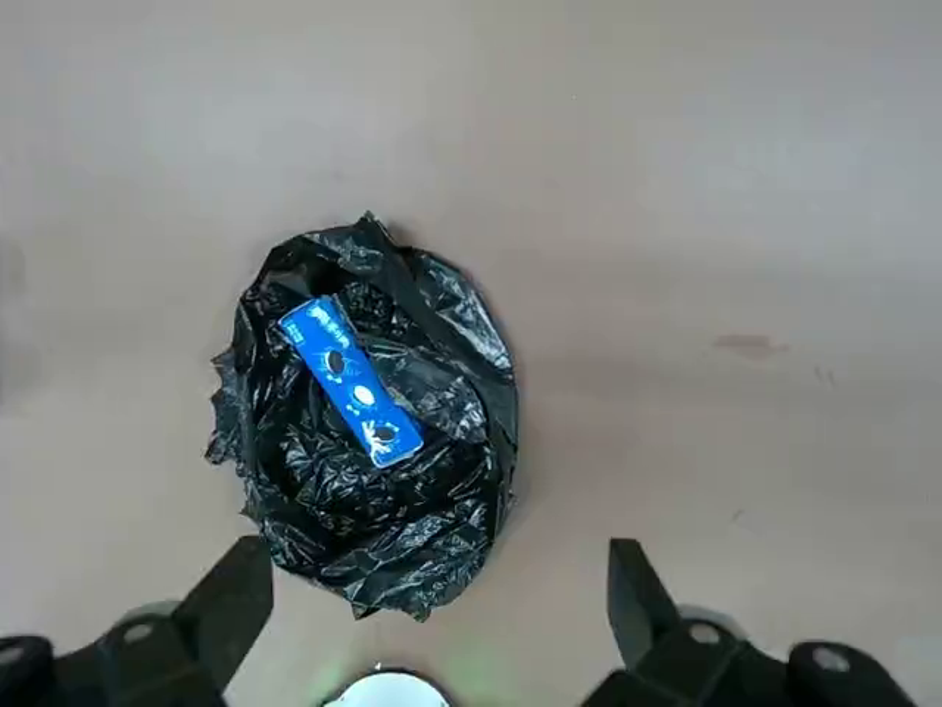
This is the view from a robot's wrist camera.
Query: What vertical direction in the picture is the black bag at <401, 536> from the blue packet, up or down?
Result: Down
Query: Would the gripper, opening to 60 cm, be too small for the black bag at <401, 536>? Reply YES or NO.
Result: NO
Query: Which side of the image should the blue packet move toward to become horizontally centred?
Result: Right
